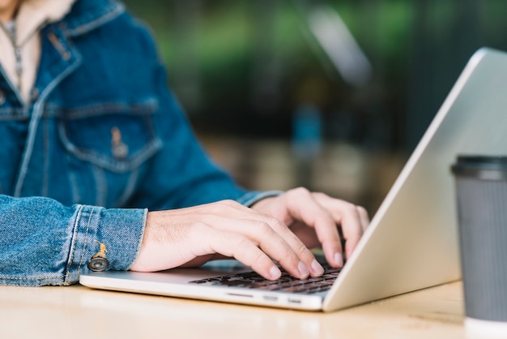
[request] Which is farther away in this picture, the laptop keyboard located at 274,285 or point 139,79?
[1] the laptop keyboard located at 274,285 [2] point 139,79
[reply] [2]
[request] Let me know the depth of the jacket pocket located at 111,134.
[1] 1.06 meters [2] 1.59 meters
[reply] [2]
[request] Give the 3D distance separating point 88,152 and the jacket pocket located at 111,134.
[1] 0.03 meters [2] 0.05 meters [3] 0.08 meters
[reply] [2]
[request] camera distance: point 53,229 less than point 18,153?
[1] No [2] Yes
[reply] [2]
